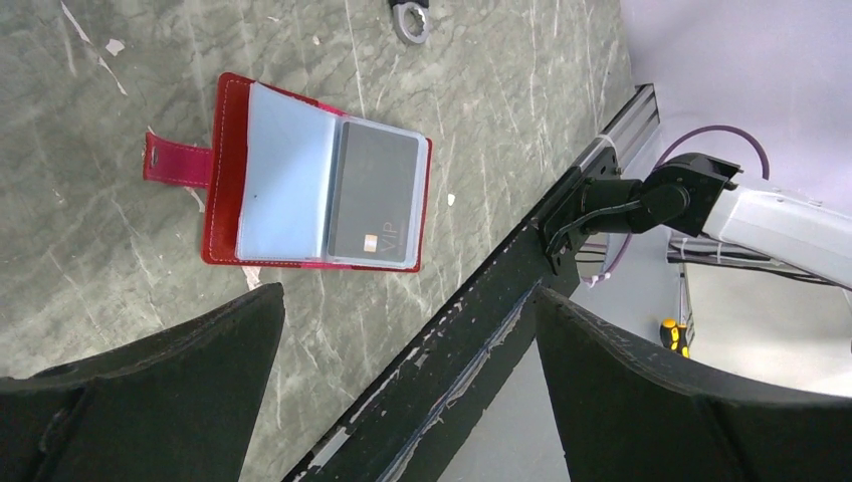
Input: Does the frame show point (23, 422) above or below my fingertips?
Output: Below.
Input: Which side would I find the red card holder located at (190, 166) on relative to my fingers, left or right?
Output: Left.
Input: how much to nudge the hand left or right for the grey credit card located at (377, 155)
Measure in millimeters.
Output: Left: 26 mm.
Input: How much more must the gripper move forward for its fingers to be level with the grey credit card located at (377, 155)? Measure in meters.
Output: 0.143 m.
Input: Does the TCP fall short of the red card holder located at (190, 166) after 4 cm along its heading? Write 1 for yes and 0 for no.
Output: 1
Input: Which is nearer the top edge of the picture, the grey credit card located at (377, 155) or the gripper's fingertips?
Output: The grey credit card located at (377, 155).
